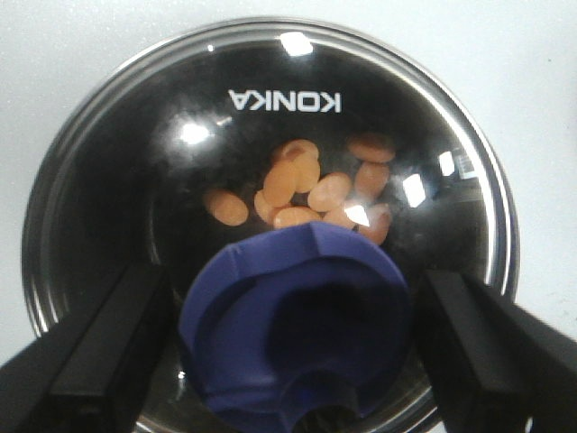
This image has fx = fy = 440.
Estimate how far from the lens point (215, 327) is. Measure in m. 0.111 m
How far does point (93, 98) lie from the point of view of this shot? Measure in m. 0.159 m
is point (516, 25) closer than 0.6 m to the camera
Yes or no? yes
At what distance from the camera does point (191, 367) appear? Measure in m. 0.101 m
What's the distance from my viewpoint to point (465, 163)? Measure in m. 0.169 m
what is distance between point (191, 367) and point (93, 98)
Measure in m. 0.105 m
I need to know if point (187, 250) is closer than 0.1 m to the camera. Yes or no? no
